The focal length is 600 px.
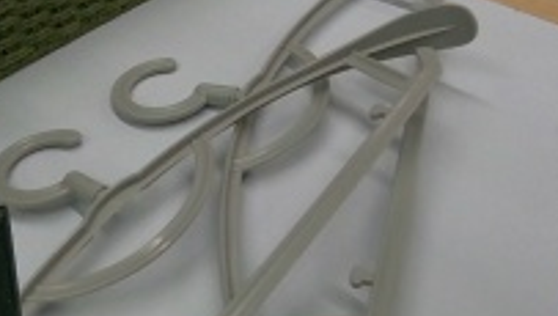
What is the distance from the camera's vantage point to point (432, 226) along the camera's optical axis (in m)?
0.299

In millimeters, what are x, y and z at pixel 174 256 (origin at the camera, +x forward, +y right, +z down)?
(284, -51, 48)

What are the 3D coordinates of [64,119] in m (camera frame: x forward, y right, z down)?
(0.355, -0.130, -0.023)

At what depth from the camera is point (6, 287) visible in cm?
8.3

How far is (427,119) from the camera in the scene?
35.5cm

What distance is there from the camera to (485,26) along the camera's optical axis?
0.422m

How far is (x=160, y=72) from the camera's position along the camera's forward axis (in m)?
0.386

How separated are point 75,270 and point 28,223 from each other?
0.042 metres

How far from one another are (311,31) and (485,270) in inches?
8.13

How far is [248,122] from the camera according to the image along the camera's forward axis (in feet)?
1.122

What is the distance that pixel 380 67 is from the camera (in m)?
0.331

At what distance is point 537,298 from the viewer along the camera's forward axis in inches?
10.65

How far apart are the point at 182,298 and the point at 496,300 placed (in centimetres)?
14.0

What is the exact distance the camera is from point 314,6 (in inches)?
16.40

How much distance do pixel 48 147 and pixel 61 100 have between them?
4.2 centimetres

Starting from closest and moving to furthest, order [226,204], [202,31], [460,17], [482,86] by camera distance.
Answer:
[226,204] < [460,17] < [482,86] < [202,31]

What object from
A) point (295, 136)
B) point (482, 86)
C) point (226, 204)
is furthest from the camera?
point (482, 86)

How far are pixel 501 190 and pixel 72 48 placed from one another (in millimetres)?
287

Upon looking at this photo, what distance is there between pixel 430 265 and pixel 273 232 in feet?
0.248

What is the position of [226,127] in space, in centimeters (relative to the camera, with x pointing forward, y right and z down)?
(32.7, -2.9, -1.6)

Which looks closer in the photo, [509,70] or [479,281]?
[479,281]

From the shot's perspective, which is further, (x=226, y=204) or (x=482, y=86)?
(x=482, y=86)

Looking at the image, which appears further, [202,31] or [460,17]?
[202,31]
